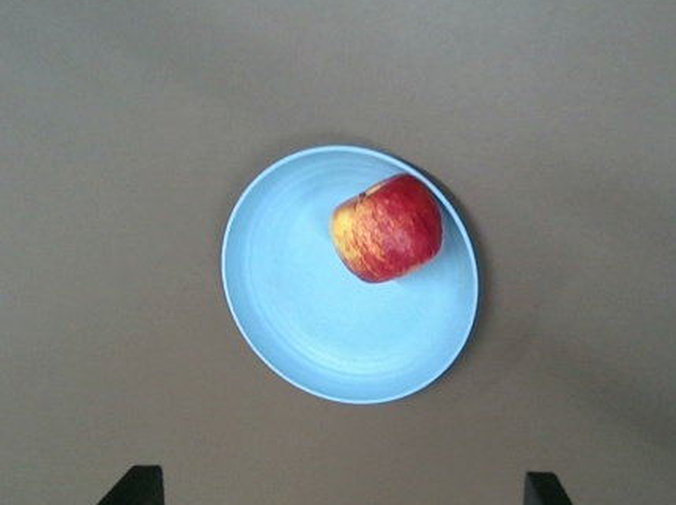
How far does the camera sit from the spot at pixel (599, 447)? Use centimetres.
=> It's 45 centimetres away.
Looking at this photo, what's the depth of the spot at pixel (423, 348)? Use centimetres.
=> Close to 46 centimetres.
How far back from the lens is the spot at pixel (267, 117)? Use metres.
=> It's about 0.47 metres away.
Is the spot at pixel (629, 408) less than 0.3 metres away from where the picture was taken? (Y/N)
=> N.
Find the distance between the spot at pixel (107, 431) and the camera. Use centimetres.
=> I'd say 61 centimetres.
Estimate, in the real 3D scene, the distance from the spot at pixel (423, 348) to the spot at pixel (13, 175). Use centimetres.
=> That's roughly 39 centimetres.
